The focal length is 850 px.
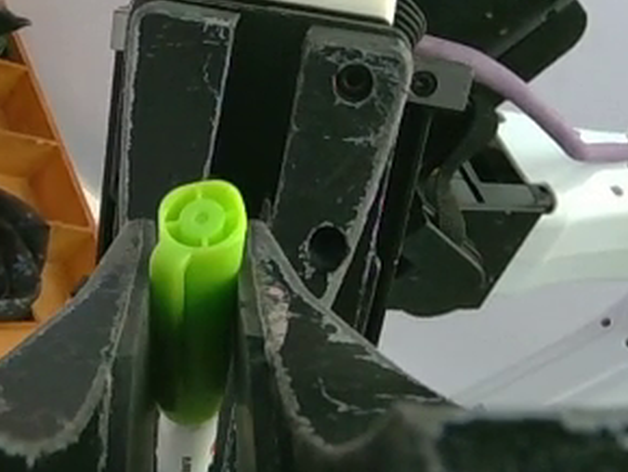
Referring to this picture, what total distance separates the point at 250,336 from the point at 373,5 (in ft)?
0.36

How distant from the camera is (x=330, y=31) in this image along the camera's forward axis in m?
0.17

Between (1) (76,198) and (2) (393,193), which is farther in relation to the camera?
(1) (76,198)

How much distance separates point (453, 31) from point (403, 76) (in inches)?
3.47

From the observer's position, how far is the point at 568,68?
2.344 feet

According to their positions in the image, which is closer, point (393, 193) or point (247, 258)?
point (247, 258)

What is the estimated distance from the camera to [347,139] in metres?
0.17

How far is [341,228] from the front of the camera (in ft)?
0.55

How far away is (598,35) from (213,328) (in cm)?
64.9

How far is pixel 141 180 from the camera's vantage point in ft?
0.55

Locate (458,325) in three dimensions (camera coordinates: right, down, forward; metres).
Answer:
(0.132, 0.081, 0.829)

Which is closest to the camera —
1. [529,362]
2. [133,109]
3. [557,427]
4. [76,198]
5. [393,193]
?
[557,427]

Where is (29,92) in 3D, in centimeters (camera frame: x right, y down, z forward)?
(-23.8, -11.9, 67.7)

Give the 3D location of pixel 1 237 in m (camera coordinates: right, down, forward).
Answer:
(-0.200, 0.002, 0.527)

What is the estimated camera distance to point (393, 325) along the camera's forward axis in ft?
2.80

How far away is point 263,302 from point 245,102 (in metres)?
0.08

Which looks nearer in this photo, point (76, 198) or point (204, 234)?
point (204, 234)

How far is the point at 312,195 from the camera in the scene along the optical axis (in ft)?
0.55

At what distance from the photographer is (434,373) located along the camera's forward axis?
0.85m

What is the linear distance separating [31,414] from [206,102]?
0.11 m

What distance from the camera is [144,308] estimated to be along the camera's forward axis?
105mm

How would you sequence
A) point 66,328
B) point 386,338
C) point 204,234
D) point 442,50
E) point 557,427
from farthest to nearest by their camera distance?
1. point 386,338
2. point 442,50
3. point 204,234
4. point 66,328
5. point 557,427

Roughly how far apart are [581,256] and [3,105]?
1.655 ft
